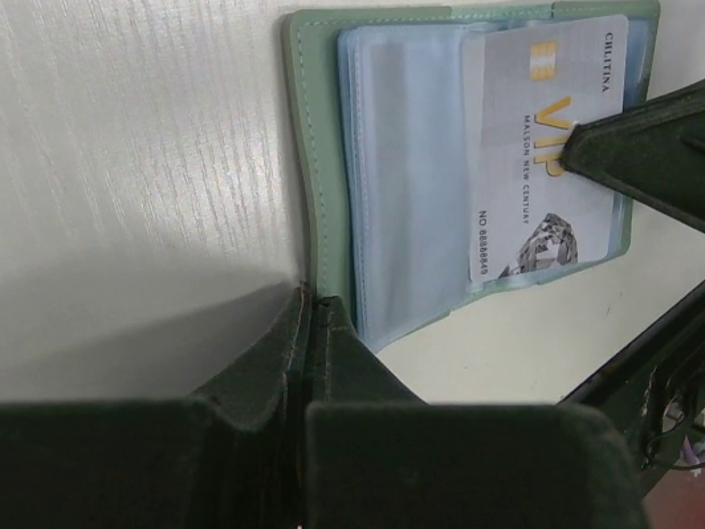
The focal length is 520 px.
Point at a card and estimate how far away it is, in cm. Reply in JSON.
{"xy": [536, 80], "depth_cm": 16.9}
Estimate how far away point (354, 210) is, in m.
0.14
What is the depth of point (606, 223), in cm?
21.0
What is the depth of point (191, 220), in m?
0.13
